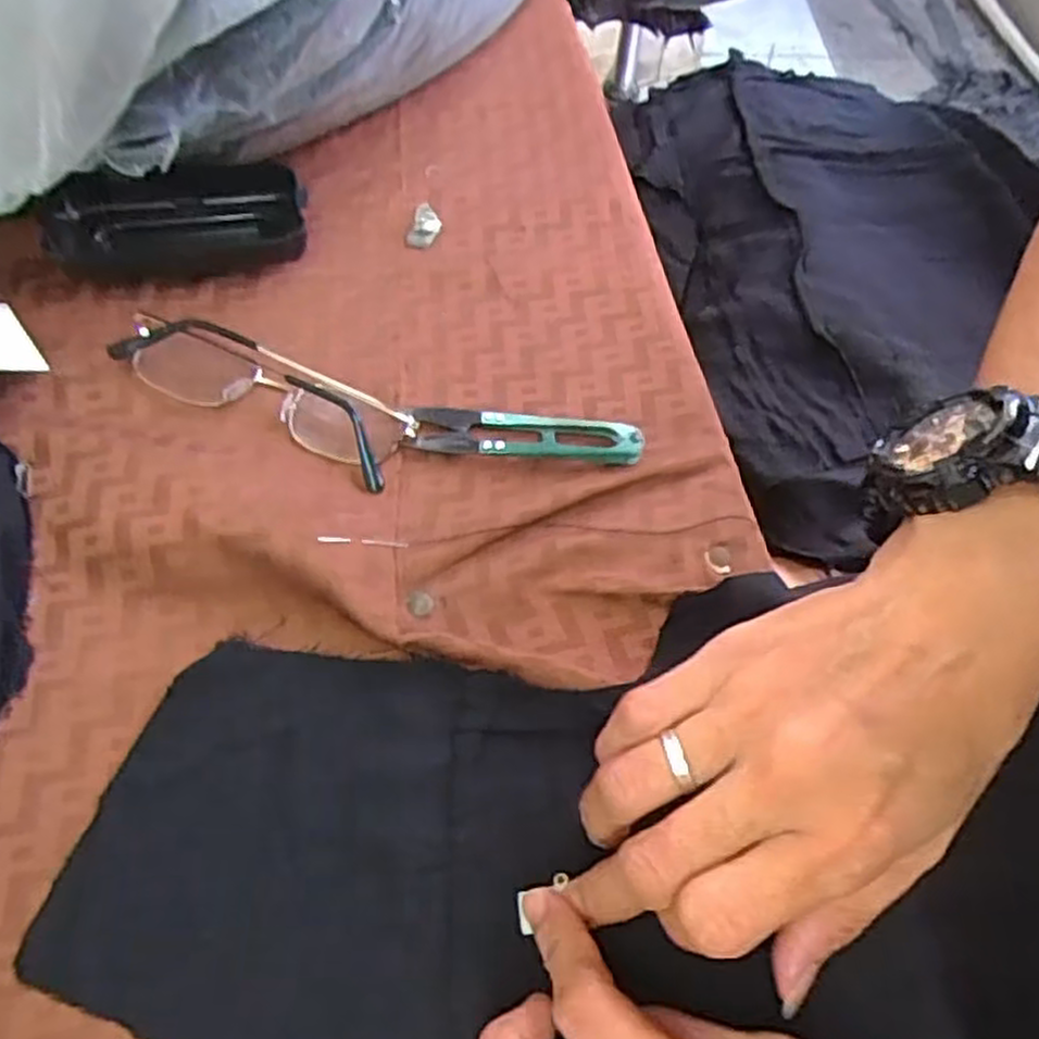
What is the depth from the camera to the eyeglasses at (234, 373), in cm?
34.6
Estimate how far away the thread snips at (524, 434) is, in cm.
35.0
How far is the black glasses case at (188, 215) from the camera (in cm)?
39.0
